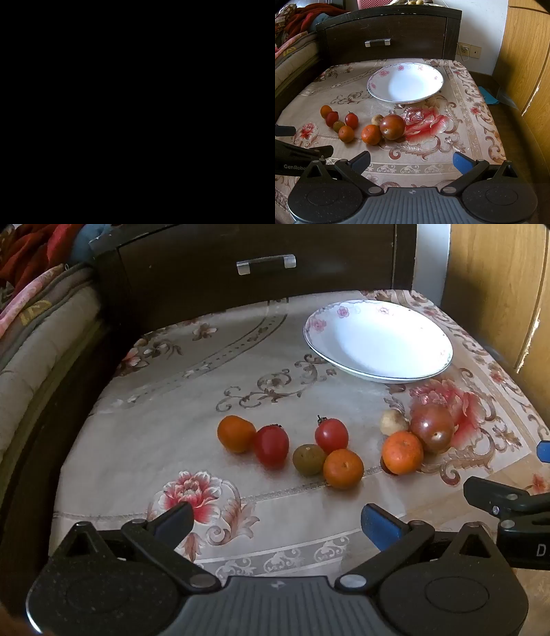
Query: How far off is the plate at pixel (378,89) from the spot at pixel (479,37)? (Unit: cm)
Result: approx 78.8cm
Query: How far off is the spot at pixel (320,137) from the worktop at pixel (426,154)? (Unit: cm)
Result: approx 22.1cm
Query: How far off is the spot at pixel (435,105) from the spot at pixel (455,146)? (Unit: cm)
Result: approx 10.4cm
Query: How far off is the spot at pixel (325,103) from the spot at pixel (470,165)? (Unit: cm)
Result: approx 36.1cm
